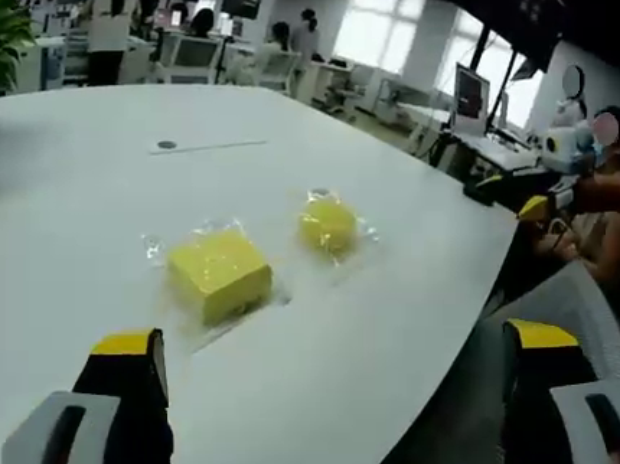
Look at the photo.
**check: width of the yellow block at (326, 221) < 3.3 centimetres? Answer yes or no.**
No

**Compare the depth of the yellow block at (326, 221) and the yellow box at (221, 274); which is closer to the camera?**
The yellow box

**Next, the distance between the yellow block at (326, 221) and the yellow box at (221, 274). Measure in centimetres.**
17.0 centimetres

